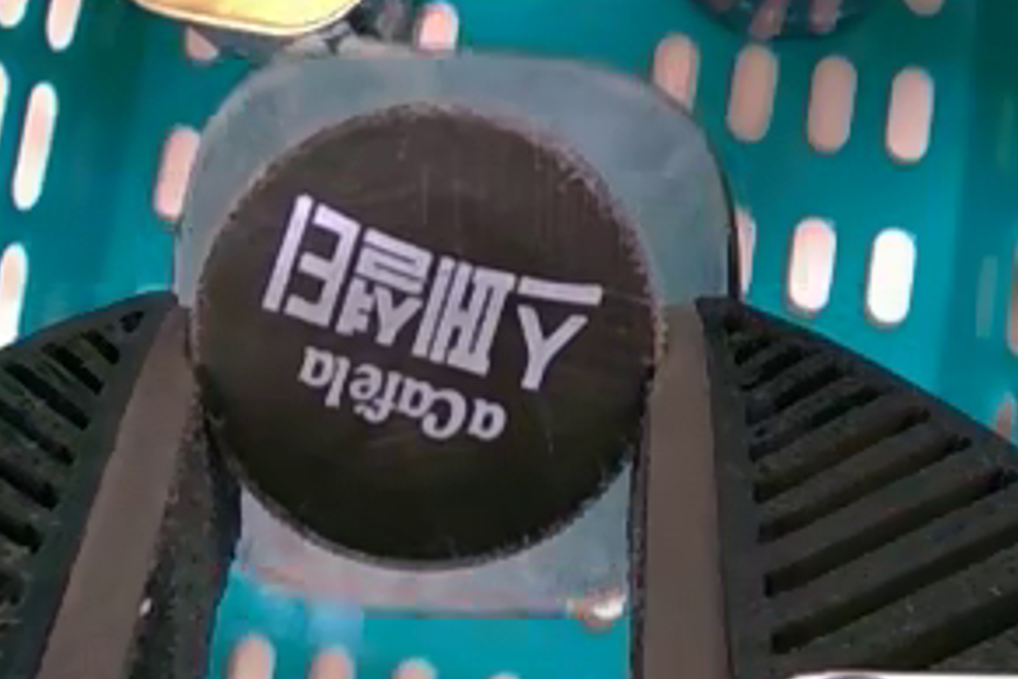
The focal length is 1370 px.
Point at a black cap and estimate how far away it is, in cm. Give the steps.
Location: (425, 299)
Opposite edges: (201, 285), (645, 385)
Span in pixels = √((645 - 201)² + (385 - 285)²) = 455 px
True span ≈ 3.8 cm
Depth = focal length × true span / span in pixels = 1370 × 3.8 / 455 = 11.4 cm
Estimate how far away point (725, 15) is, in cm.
30.1
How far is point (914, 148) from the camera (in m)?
0.31
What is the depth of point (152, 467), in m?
0.10
